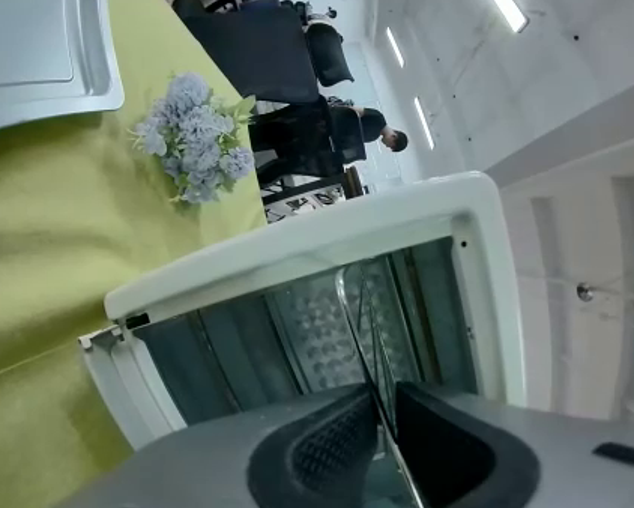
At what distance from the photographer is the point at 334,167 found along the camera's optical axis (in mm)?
1397

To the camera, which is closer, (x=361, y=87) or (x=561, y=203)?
(x=561, y=203)

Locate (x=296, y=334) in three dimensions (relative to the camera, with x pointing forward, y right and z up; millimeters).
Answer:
(379, -38, -135)

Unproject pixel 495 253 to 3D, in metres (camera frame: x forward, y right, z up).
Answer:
(0.091, 0.088, 0.002)

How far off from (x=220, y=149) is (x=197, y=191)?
60 millimetres

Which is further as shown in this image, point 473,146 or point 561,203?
point 473,146

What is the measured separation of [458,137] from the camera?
364.1 centimetres

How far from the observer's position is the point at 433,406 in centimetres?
6.6

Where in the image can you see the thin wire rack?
[358, 317]

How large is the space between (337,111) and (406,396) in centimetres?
135.7

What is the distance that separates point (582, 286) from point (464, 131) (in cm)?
353.5

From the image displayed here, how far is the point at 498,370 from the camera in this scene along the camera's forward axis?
0.092 metres

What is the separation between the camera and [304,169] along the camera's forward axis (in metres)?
1.495

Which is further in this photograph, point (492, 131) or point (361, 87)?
point (361, 87)

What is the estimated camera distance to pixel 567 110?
136.8 centimetres

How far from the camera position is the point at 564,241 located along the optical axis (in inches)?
74.64

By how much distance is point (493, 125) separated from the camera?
2710 mm

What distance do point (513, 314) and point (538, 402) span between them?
5.578 m
